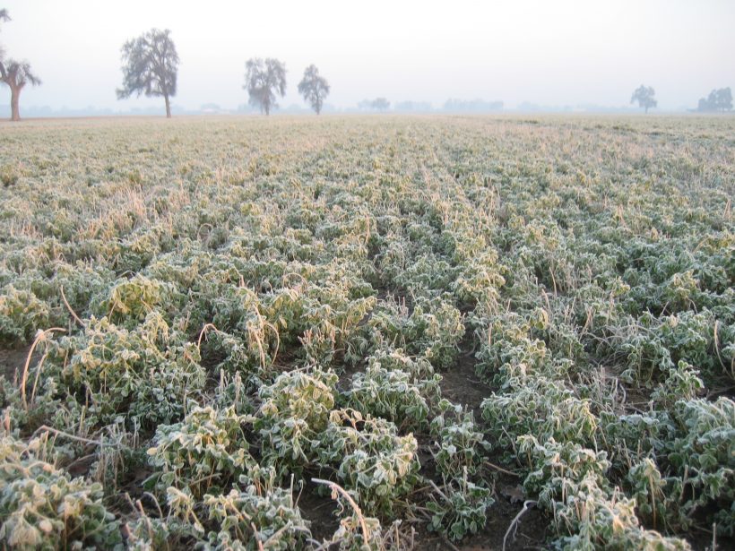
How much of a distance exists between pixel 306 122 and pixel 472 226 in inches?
1630

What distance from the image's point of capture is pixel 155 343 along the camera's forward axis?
170 inches

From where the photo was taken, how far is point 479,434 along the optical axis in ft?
10.4

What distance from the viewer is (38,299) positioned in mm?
5094

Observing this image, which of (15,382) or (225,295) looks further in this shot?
(225,295)

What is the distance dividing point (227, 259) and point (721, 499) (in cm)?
568

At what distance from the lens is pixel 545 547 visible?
2691 millimetres

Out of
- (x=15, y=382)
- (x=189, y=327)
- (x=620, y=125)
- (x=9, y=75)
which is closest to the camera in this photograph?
(x=15, y=382)

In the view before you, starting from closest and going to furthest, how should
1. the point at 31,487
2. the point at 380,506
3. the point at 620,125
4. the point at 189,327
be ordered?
1. the point at 31,487
2. the point at 380,506
3. the point at 189,327
4. the point at 620,125

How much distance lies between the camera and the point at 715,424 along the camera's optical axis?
2.91m

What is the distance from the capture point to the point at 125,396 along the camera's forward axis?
146 inches

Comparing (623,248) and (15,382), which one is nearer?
(15,382)

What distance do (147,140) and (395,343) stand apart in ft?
80.8

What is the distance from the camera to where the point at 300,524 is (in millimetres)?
2541

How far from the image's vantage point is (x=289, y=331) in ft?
15.9

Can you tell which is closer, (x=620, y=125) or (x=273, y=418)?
(x=273, y=418)

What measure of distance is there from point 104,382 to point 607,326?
465 centimetres

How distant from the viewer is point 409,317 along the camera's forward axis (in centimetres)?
511

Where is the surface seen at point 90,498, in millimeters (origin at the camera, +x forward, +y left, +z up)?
(2680, 1576, -1272)

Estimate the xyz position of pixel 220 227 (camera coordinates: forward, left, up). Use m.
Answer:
(8.70, 2.73, 0.90)

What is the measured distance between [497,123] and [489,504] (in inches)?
1663

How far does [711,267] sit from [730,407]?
3.42 m

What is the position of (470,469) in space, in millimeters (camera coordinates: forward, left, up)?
(3094, -675, -1274)
